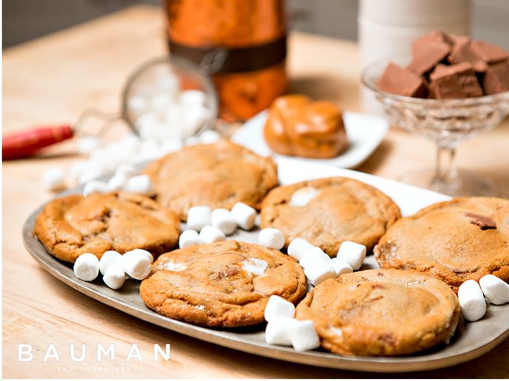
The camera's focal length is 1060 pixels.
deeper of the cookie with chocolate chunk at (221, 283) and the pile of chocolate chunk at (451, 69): the pile of chocolate chunk
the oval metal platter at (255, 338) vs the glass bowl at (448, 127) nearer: the oval metal platter
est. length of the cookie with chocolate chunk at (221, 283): 8.6 centimetres
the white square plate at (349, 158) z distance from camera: 75.0 centimetres
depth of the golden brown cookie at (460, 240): 57.2 centimetres
